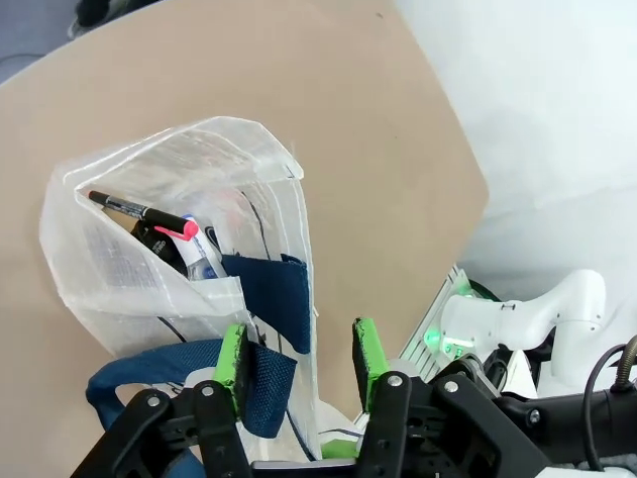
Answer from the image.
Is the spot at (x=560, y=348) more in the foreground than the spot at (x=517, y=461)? No.
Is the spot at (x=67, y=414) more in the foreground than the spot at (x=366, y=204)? Yes.
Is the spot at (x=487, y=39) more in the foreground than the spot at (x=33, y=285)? No.
